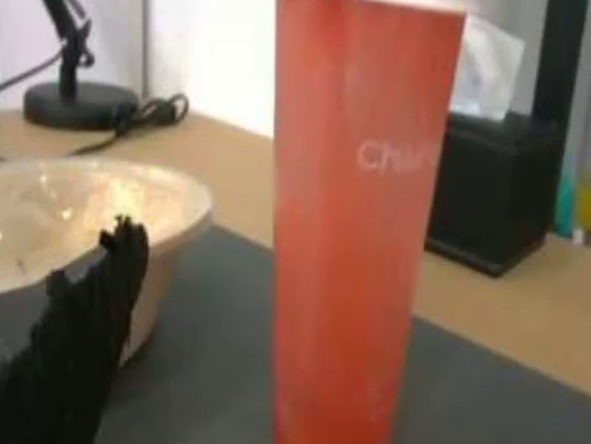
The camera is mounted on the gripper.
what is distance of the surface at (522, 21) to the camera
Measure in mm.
823 mm

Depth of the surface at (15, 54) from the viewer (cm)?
123.6 cm

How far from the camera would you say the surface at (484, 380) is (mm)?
417 mm

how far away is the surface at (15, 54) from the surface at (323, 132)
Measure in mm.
1158 mm

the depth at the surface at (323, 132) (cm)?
23.4 cm

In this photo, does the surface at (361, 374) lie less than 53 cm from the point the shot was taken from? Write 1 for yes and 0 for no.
1

